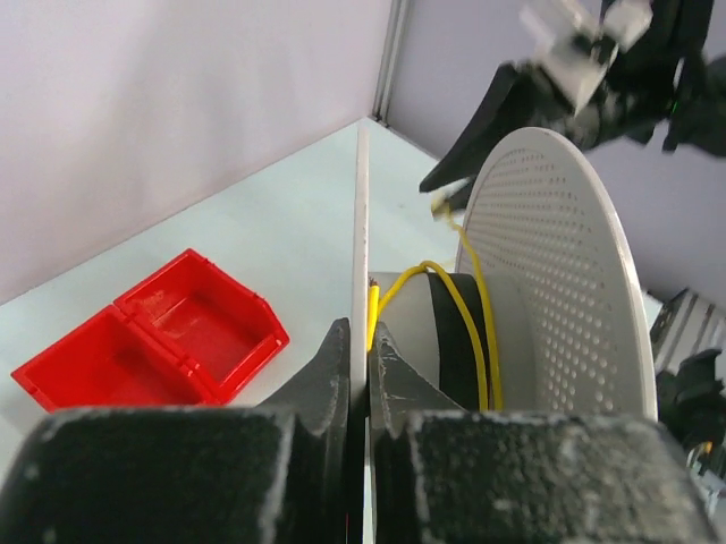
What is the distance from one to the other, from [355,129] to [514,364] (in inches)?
35.03

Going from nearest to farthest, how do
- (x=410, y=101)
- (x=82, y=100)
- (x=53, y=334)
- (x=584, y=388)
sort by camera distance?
(x=584, y=388)
(x=82, y=100)
(x=53, y=334)
(x=410, y=101)

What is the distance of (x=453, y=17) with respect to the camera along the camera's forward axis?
83.1 cm

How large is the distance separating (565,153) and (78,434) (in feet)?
0.46

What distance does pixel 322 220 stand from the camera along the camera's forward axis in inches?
30.64

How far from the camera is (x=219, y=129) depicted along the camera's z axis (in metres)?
0.71

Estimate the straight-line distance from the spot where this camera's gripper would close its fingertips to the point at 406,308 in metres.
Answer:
0.02

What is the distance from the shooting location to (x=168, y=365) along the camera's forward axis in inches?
19.95

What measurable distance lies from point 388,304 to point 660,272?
856 mm

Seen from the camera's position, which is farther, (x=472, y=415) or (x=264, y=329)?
(x=264, y=329)

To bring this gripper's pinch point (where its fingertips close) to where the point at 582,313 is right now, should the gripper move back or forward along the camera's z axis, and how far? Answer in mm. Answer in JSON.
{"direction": "back", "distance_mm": 27}

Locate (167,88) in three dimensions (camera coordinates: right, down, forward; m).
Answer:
(-0.273, -0.255, 0.601)

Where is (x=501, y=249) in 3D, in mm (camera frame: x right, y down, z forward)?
(55, -10, 179)

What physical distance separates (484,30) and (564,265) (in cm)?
82.1

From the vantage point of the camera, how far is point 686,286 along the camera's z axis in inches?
31.80

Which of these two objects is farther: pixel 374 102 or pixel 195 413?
pixel 374 102

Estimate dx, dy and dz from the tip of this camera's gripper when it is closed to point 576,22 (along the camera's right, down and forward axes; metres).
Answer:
(0.129, -0.171, 0.116)

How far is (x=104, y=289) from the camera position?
2.064ft

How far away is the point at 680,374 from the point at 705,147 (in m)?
0.35

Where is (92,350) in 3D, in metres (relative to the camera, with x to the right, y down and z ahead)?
(-0.332, 0.091, 0.531)

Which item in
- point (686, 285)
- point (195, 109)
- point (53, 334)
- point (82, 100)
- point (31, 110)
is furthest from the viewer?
point (686, 285)

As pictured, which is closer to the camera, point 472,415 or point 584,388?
point 472,415

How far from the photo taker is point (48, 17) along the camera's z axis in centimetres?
45.4

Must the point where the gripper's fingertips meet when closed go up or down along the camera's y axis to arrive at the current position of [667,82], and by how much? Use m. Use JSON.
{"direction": "up", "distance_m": 0.164}

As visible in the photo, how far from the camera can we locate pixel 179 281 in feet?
1.97

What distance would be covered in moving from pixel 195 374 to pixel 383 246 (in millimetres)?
381

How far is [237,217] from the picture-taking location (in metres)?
0.75
